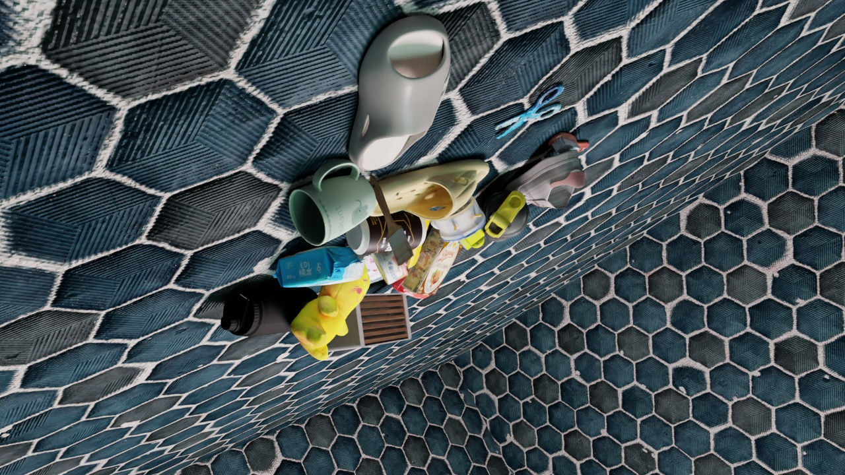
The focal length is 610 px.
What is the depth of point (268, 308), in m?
1.084
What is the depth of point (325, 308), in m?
1.095
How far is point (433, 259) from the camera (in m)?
1.296
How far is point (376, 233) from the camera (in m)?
1.006
